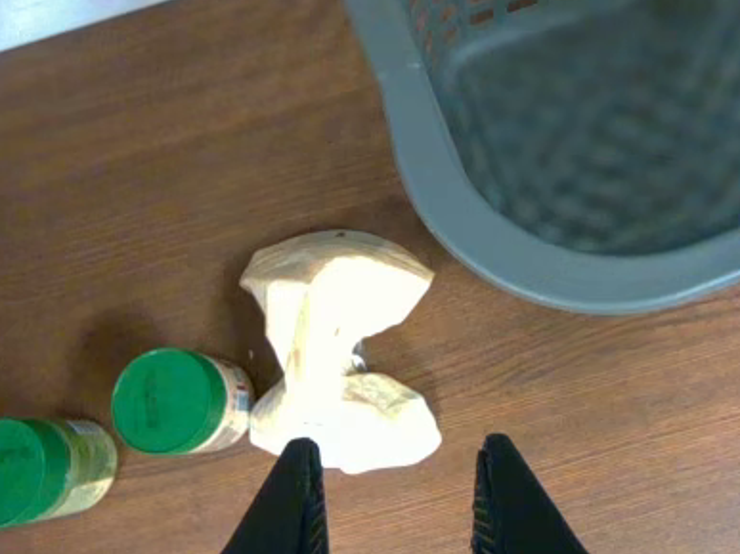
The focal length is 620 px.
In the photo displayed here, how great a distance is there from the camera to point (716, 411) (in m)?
0.417

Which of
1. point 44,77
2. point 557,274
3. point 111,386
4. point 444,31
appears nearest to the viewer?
point 557,274

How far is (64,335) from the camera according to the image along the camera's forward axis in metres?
0.527

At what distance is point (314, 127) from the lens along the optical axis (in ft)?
1.733

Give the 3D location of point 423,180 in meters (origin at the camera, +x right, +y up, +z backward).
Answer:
(0.018, 0.032, -0.203)

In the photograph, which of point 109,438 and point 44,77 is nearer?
point 109,438

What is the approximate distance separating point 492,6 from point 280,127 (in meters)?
0.201

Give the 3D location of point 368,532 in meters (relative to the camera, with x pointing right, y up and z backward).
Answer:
(0.000, -0.179, -0.445)

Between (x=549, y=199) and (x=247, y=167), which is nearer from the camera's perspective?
(x=549, y=199)

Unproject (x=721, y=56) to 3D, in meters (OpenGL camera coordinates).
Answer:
(0.277, 0.174, -0.456)

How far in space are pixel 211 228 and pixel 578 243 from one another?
0.293 metres

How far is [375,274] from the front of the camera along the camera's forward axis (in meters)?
0.429

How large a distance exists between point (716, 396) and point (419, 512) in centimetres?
22.5

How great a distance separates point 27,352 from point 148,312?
0.104 m

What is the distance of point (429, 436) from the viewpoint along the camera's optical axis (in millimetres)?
440

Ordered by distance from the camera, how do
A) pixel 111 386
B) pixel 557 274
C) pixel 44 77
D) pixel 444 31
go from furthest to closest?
pixel 44 77 > pixel 111 386 > pixel 444 31 > pixel 557 274

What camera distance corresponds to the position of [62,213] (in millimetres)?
554

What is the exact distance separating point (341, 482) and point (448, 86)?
0.312 meters

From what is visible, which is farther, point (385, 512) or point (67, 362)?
point (67, 362)

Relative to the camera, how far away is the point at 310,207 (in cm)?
51.2

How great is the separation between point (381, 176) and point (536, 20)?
0.179 m

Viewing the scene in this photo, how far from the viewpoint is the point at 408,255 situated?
465 mm

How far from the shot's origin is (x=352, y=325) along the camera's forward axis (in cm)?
43.3
